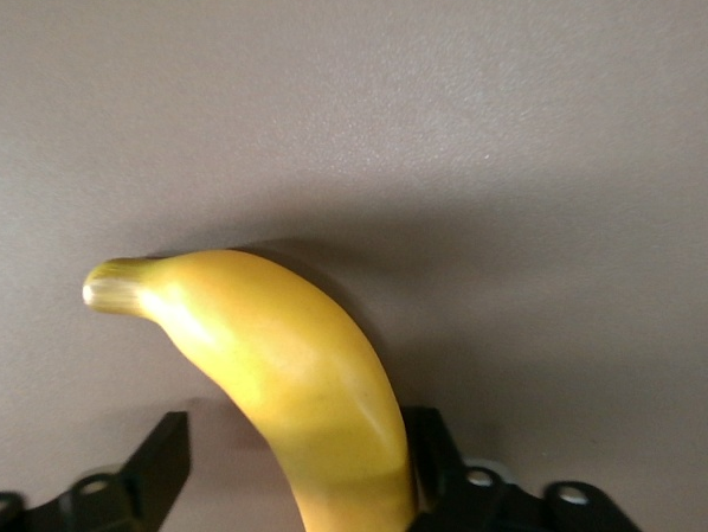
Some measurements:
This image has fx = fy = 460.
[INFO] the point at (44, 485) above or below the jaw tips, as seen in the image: below
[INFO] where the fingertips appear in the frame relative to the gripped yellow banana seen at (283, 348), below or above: below
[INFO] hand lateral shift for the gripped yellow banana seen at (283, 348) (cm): left by 0.2
